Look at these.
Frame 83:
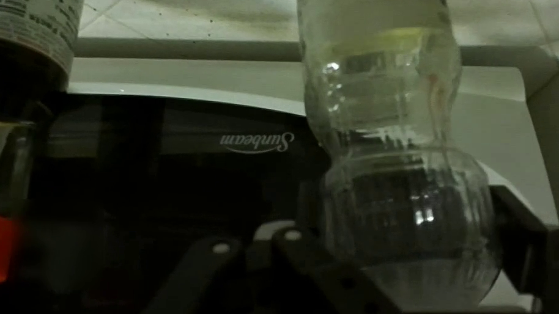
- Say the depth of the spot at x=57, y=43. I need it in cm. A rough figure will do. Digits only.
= 21
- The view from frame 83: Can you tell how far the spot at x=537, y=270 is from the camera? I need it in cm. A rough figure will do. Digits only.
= 12
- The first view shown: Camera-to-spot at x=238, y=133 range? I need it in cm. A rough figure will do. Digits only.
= 29
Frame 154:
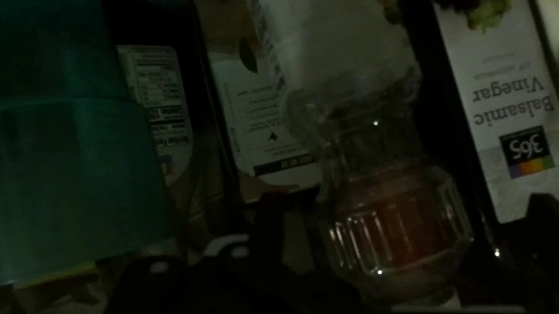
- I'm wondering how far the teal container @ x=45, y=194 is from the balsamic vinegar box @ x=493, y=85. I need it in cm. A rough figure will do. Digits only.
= 19
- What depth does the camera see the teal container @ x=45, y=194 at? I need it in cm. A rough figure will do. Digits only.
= 17
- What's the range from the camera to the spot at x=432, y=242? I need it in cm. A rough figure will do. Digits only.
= 17
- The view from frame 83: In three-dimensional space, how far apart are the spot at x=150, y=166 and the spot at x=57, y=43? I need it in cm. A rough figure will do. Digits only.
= 10
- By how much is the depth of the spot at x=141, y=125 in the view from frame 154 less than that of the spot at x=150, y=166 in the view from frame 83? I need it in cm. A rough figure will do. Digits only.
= 8
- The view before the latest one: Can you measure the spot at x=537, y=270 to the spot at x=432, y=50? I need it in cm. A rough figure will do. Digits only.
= 8
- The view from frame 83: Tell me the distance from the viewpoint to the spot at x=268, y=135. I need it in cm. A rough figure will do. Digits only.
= 29
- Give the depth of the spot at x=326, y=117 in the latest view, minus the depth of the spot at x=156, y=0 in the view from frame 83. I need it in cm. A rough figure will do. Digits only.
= -10
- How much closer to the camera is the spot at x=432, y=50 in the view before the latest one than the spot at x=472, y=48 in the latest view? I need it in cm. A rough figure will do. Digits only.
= 5
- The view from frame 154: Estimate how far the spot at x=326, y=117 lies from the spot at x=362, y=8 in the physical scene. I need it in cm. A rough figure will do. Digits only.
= 5
